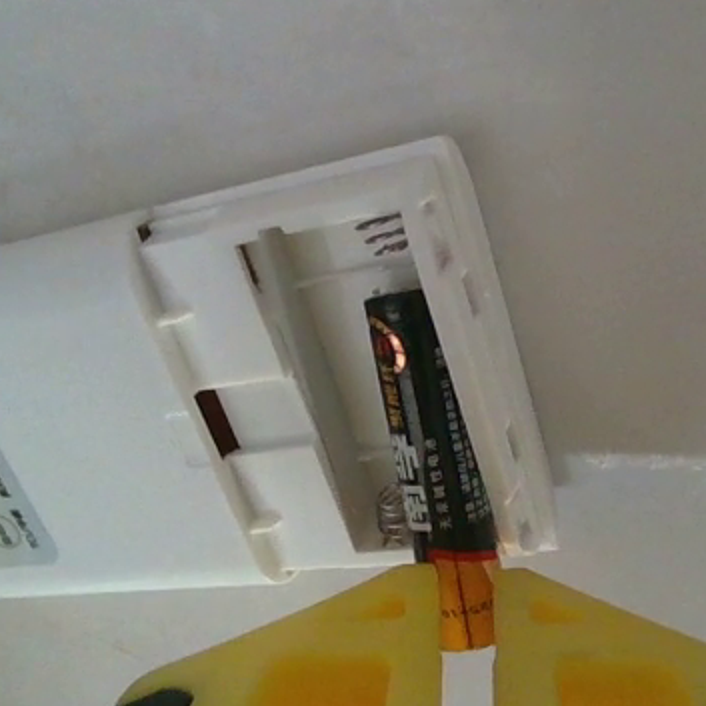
To line the gripper up with the battery at (421, 425) in its own frame, it must move 2.2 cm up.
The battery at (421, 425) lies ahead of the gripper tips, along the gripper axis, by 0.7 cm.
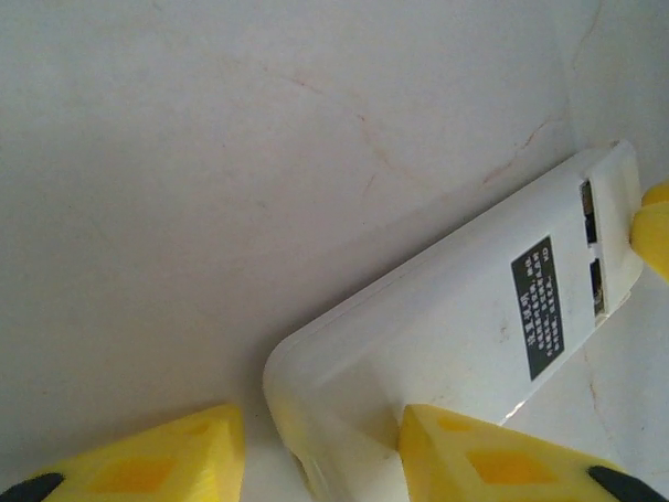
To line the gripper up with the remote control at (436, 332) in its own frame, it must move 1.5 cm up.
The remote control at (436, 332) lies ahead of the gripper tips, along the gripper axis, by 1.4 cm.
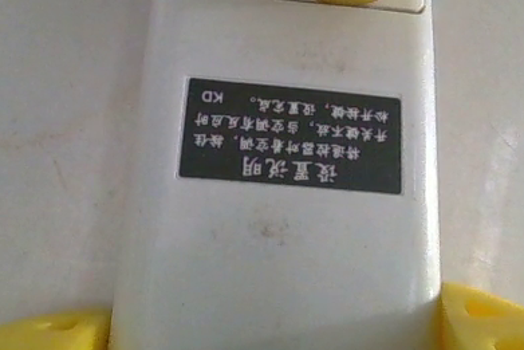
To line the gripper up with the remote at (280, 243) in its own frame, it must move 2.1 cm up.
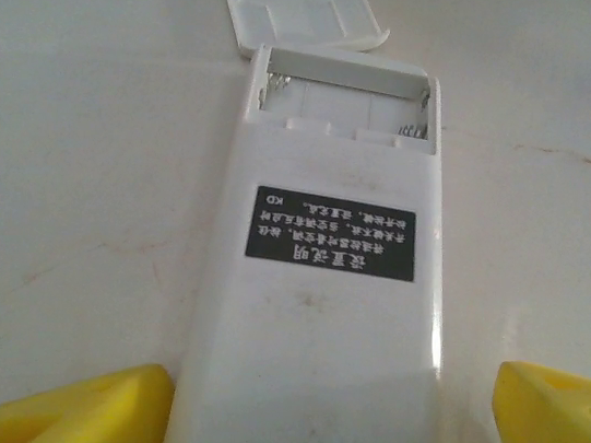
To line the gripper up with the white remote at (329, 293) in its own frame, it must move 2.0 cm up.
